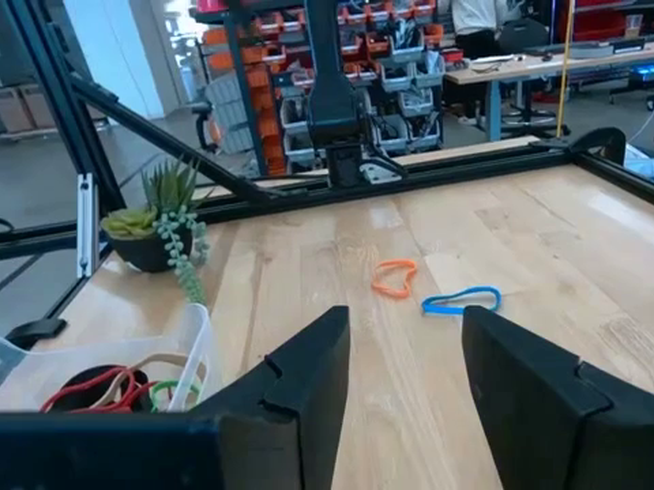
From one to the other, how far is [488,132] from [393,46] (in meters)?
0.785

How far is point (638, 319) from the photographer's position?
34.0cm

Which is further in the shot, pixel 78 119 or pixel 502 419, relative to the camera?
pixel 78 119

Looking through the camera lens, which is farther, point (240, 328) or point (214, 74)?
point (214, 74)

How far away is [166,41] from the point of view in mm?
4923

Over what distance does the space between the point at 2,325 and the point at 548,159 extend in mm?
2398

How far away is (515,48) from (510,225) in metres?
2.909

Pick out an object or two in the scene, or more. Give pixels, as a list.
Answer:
- blue band [461,300]
- orange band [393,278]

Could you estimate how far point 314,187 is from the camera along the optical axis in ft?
2.355

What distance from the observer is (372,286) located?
1.499ft

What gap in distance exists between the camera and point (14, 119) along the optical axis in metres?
5.272

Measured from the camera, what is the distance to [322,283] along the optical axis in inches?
18.79

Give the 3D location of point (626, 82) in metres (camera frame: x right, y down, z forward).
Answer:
(2.570, -1.402, 3.582)

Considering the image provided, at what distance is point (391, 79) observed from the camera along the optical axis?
6.629 ft

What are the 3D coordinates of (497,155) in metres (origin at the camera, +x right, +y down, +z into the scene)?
(0.281, -0.146, 0.705)

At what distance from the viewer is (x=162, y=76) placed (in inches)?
197.72

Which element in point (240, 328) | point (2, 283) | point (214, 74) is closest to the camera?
point (240, 328)

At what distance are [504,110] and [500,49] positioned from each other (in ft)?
1.812
